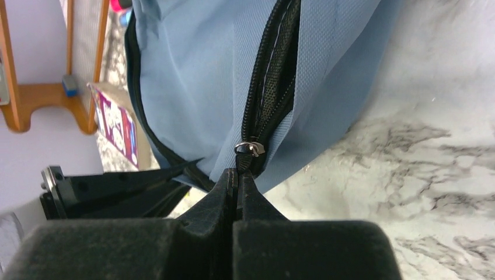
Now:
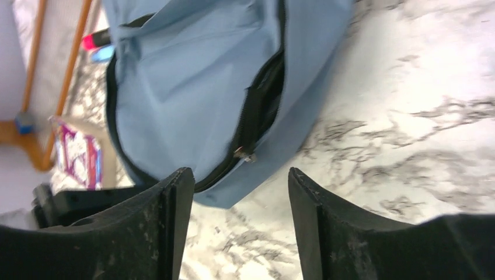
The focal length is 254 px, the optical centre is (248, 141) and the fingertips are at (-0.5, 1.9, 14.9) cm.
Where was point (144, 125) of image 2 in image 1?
[168, 96]
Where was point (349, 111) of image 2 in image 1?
[427, 114]
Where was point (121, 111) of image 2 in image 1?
[144, 81]
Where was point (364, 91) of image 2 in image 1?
[457, 89]
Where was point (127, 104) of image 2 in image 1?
[151, 73]
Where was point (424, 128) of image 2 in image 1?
out of view
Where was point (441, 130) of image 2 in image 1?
out of view
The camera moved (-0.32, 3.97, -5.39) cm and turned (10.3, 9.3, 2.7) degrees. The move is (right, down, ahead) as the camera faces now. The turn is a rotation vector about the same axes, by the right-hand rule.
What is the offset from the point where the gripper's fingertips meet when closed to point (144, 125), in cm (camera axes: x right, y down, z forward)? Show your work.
Match in image 1: (168, 96)
Lens distortion: small
With the camera's turn undone = (168, 96) rotated by (-10.3, -9.3, -2.7) degrees = (120, 146)
Parallax in x = 120 - 144 = -24 px
Pixels from centre = 120 - 248 = -128 px
Depth = (focal length × move right - pixels from centre × move ahead) / parallax = (254 × (-0.32) - (-128) × (-5.39)) / (-24) = (-81.28 - 689.92) / (-24) = -771.2 / (-24) = 32.1 cm
Right of the camera ≈ -13.3 cm
Down from the camera ≈ -2.0 cm
From the fingertips = (right, down, depth) - fingertips = (-13.3, -2.0, 32.1) - (-0.5, 1.9, 14.9) = (-12.8, -3.9, 17.2) cm
Between the fingers? no
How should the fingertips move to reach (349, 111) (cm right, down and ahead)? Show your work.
Match in image 1: (427, 114)
Lens distortion: small
With the camera's turn undone = (427, 114) rotated by (-10.3, -9.3, -2.7) degrees = (370, 154)
Parallax in y = 154 - 111 = 43 px
Pixels from centre = 154 - 141 = 13 px
Depth = (focal length × move down - pixels from centre × move ahead) / parallax = (254 × 3.97 - 13 × (-5.39)) / 43 = (1008.38 - (-70.07)) / 43 = 1078.45 / 43 = 25.1 cm
Right of the camera = (x - centre x) × depth / focal length = (349 - 248) × 25.1 / 254 = 10.0 cm
Down from the camera = (y - centre y) × depth / focal length = (111 - 141) × 25.1 / 254 = -3.0 cm
From the fingertips = (right, down, depth) - fingertips = (10.0, -3.0, 25.1) - (-0.5, 1.9, 14.9) = (10.5, -4.9, 10.2) cm
Between the fingers? no
